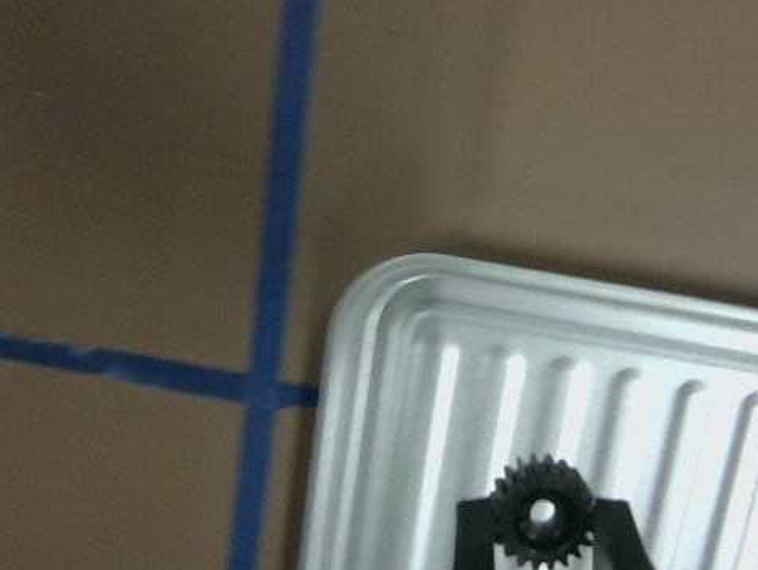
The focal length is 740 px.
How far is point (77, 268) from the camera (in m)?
0.220
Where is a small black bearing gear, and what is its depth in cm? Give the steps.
Location: (542, 503)
Endpoints: (542, 460), (542, 562)
Size in the image = 562 − 460 = 102 px
Real size ≈ 2.0 cm
Distance = focal length × real size / size in the image = 740 × 2.0 / 102 = 14.5 cm
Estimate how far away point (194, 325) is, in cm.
22.3
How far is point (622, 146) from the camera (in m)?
0.213
